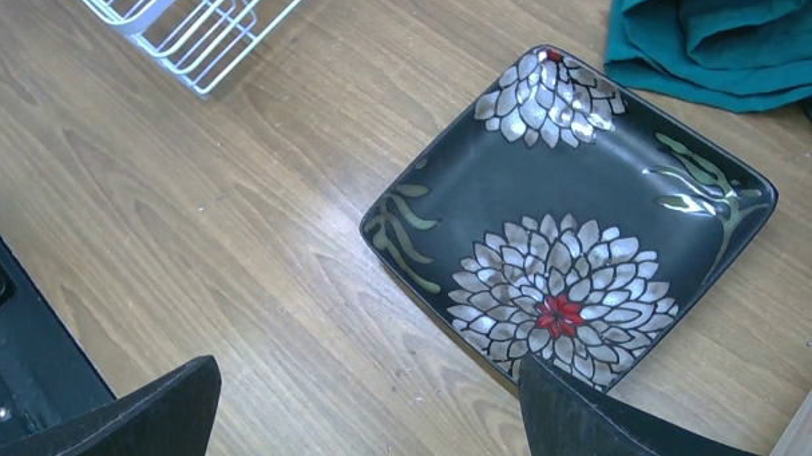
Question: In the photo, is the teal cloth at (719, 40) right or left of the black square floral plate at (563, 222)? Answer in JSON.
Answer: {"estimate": "right"}

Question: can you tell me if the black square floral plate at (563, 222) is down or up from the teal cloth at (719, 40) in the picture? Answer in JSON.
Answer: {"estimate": "down"}

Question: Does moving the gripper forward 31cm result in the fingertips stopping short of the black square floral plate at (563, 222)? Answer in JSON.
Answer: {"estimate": false}

